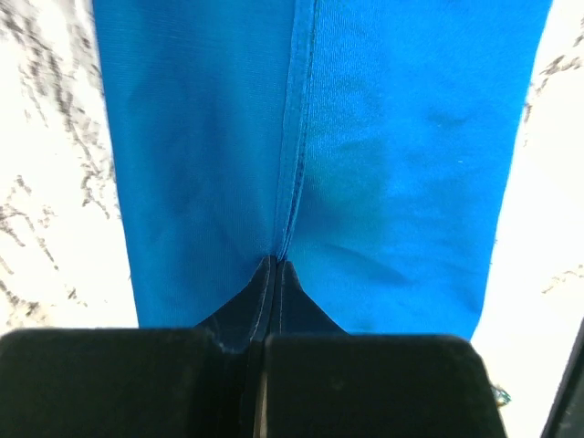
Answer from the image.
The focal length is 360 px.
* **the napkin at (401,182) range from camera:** 15.4 centimetres
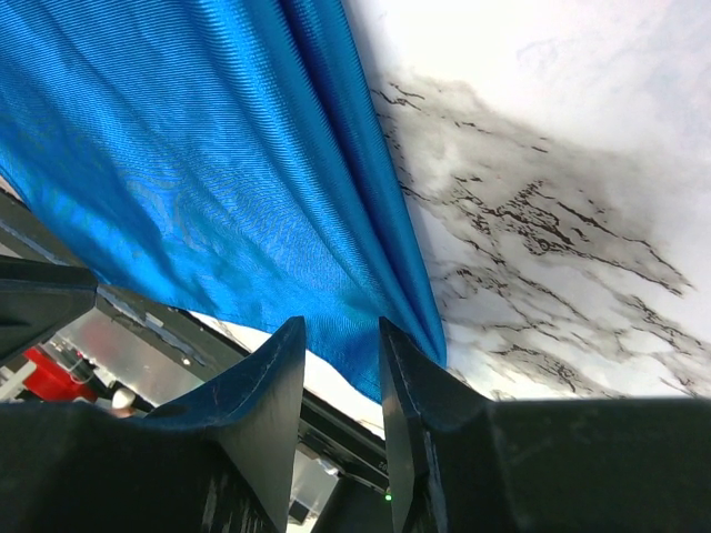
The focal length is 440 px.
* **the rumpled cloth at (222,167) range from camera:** 13.5 centimetres
